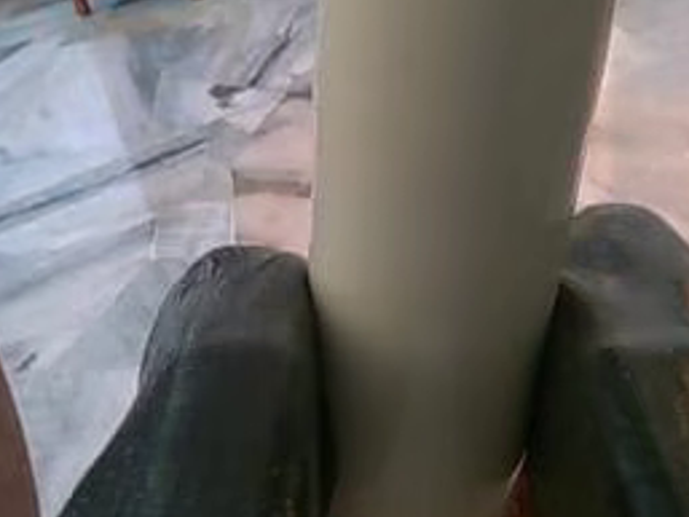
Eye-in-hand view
what is distance between pixel (x=505, y=462) and the broom seen at (x=451, y=84)
Answer in inches. Just the number. -> 1.4
How far does pixel (x=489, y=507) lie from the point of view of this shot, in inches? Just the number. -> 3.8
Estimate how far pixel (x=398, y=178) lies from pixel (x=489, y=507) in the physical scene. Answer in inches. Just the number. -> 1.4
Estimate depth: pixel (x=398, y=178). Answer in inches. Just the number. -> 3.0
